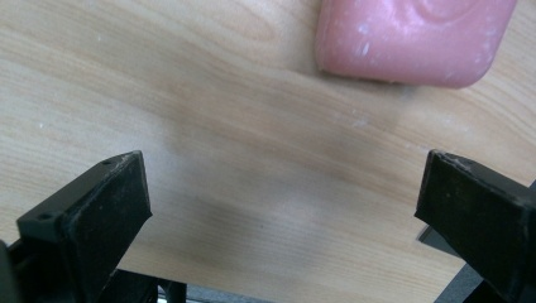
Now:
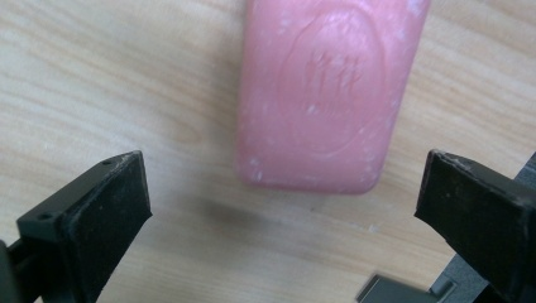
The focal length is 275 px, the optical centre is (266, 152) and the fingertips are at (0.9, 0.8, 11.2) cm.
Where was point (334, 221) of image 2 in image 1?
[406, 144]
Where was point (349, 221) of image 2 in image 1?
[421, 145]
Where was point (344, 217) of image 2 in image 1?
[417, 141]
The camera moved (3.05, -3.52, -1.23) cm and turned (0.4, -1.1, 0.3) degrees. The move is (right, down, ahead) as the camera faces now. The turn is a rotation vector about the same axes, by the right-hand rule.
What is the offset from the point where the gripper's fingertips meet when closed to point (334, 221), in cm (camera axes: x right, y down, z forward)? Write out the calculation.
Same point in image 1: (406, 144)
Lens distortion: small
Without the rotation = (406, 144) rotated by (-0.4, 1.1, -0.3) degrees = (413, 145)
Shift in x = 413 - 334 = 79 px
Pixels from centre = 413 - 266 = 147 px
Depth = (focal length · move right - pixels from centre · move ahead) / shift = (275 · 3.05 - 147 · (-1.23)) / 79 = (838.75 - (-180.81)) / 79 = 1019.56 / 79 = 12.9 cm
Right of the camera = (x - centre x) · depth / focal length = (334 - 266) · 12.9 / 275 = 3.2 cm
Down from the camera = (y - centre y) · depth / focal length = (221 - 152) · 12.9 / 275 = 3.2 cm
From the fingertips = (right, down, depth) - fingertips = (3.2, 3.2, 12.9) - (0.9, 0.8, 11.2) = (2.3, 2.4, 1.7) cm
Would closing now pinch that exact spot? no
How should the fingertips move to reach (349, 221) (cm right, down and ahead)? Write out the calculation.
Same point in image 1: (421, 145)
Lens distortion: small
Without the rotation = (421, 145) rotated by (-0.4, 1.1, -0.3) degrees = (428, 146)
Shift in x = 428 - 349 = 79 px
Pixels from centre = 428 - 266 = 162 px
Depth = (focal length · move right - pixels from centre · move ahead) / shift = (275 · 3.05 - 162 · (-1.23)) / 79 = (838.75 - (-199.26)) / 79 = 1038.01 / 79 = 13.1 cm
Right of the camera = (x - centre x) · depth / focal length = (349 - 266) · 13.1 / 275 = 4.0 cm
Down from the camera = (y - centre y) · depth / focal length = (221 - 152) · 13.1 / 275 = 3.3 cm
From the fingertips = (right, down, depth) - fingertips = (4.0, 3.3, 13.1) - (0.9, 0.8, 11.2) = (3.1, 2.5, 1.9) cm
Would closing now pinch that exact spot? no
